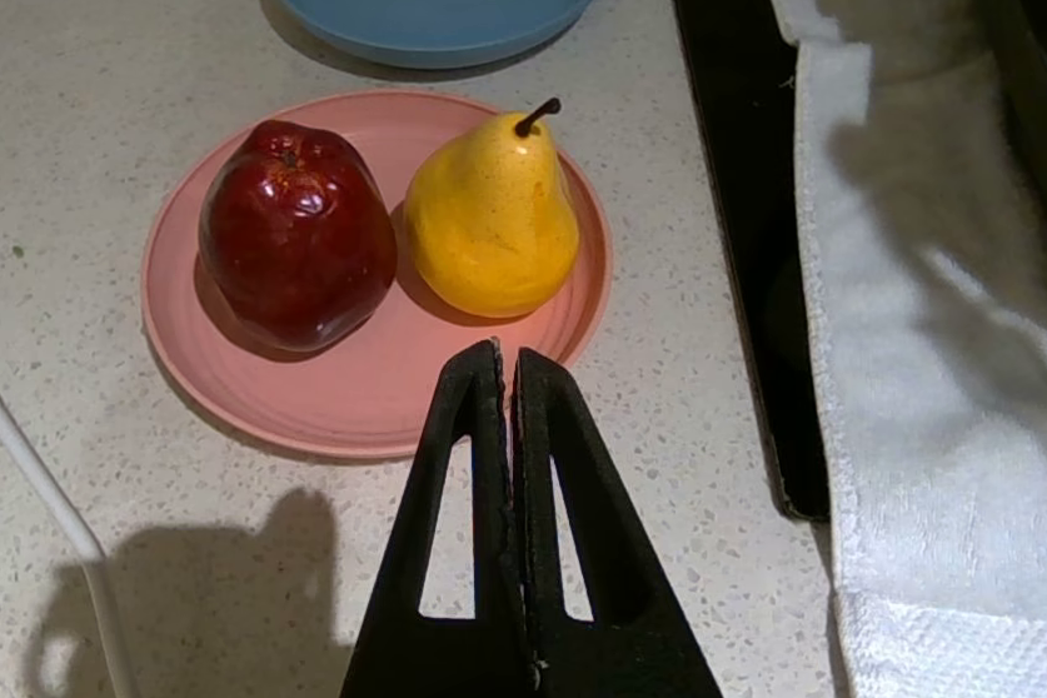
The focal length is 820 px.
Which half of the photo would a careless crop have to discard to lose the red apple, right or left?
left
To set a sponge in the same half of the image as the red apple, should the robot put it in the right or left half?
left
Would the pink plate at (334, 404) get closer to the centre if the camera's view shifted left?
yes
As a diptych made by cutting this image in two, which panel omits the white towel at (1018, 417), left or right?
left
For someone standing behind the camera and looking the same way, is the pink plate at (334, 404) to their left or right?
left
